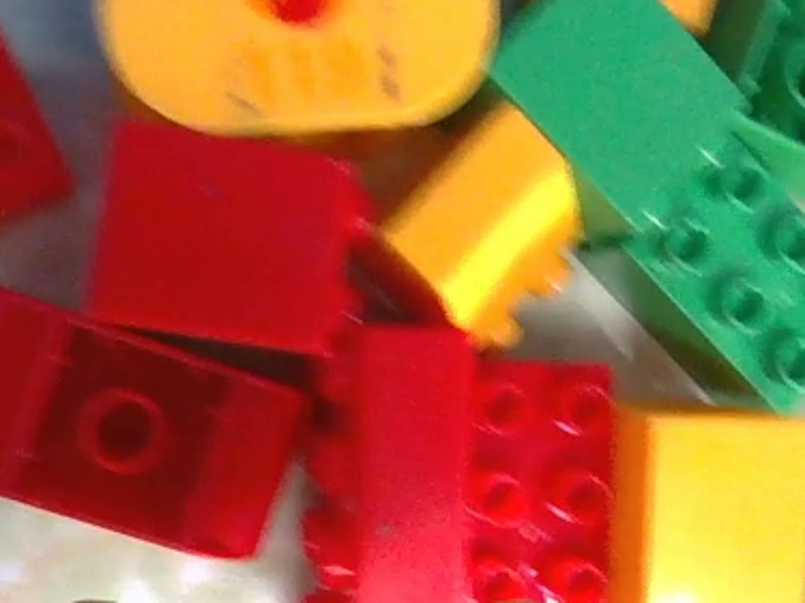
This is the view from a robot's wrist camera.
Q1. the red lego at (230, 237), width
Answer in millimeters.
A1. Maybe 39 mm.

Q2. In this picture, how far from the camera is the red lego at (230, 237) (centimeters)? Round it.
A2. 13 cm, roughly.

